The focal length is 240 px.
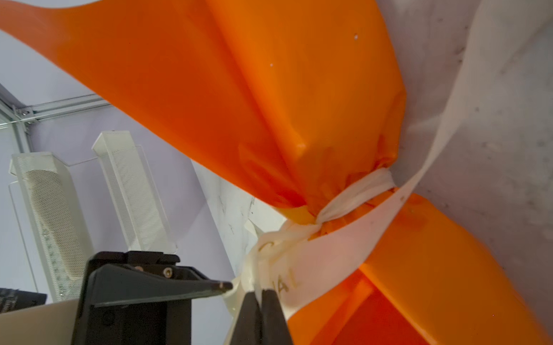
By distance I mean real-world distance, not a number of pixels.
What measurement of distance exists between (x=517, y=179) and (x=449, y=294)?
0.164 feet

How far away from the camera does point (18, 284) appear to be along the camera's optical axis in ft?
1.74

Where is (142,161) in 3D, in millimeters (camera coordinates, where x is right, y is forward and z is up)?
(-351, 601, 28)

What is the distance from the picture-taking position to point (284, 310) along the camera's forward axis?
100mm

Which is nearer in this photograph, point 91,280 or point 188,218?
point 91,280

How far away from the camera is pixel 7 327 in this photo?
0.11 metres

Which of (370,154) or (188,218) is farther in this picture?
(188,218)

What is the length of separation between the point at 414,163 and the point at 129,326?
191 millimetres

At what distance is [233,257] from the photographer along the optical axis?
2.067ft

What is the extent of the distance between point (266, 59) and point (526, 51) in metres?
0.09

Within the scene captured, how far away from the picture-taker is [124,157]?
0.56 metres

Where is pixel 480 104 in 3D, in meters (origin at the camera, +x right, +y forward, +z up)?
(0.081, 0.102, 0.025)

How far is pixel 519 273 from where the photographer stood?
112 millimetres

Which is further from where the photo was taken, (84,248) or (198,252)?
(198,252)

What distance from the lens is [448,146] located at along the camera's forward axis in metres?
0.12

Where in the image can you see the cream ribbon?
(328, 251)

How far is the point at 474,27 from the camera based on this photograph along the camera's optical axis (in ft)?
0.31

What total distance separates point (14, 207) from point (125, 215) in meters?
0.25
